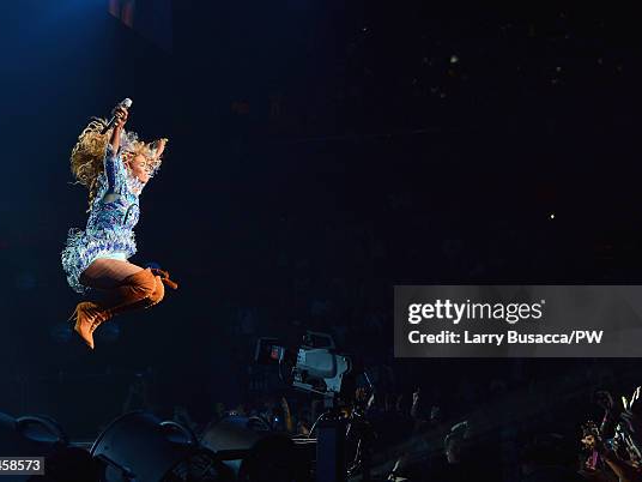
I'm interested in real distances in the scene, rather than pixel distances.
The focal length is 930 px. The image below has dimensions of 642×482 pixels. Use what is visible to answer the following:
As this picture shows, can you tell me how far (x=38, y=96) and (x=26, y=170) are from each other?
105 cm

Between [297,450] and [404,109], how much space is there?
8266mm

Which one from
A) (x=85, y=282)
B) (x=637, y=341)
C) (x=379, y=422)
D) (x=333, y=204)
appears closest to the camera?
(x=85, y=282)

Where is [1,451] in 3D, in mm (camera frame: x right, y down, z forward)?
(-1614, 1063, 4692)

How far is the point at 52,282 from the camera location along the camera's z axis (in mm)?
11636

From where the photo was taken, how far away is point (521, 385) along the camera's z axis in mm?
10951

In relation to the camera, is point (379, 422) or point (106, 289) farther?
point (379, 422)

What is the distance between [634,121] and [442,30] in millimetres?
2825

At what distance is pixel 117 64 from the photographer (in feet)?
36.2

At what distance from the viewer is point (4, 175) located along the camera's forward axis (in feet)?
37.2

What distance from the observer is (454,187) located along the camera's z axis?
504 inches

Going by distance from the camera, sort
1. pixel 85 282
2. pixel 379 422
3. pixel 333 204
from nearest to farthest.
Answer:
pixel 85 282, pixel 379 422, pixel 333 204

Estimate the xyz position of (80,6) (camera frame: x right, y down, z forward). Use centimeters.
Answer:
(-267, -260, 1032)

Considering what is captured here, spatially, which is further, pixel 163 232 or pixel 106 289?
pixel 163 232

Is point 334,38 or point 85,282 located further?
point 334,38

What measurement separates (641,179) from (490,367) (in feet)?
11.3

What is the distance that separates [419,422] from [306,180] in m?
5.56

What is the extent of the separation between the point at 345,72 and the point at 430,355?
162 inches

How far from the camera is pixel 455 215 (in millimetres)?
12642

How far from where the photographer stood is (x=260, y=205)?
1269cm

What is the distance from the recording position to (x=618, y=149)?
12.5 m

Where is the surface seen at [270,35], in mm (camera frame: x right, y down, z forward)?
(-695, -2807, 12654)

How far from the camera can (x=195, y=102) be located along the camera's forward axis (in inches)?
480
